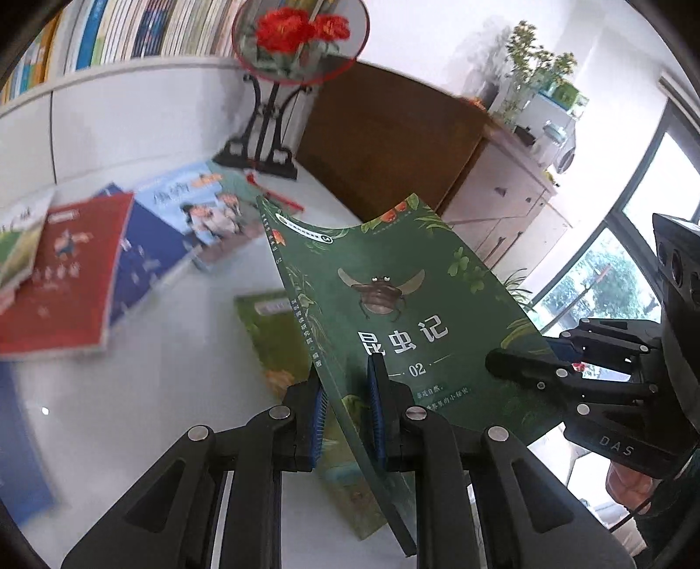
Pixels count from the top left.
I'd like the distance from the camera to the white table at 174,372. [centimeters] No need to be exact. 17 centimeters
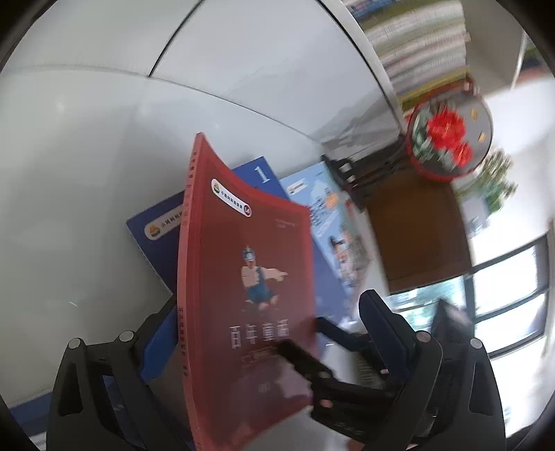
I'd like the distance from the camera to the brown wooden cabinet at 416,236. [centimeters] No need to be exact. 44 centimeters
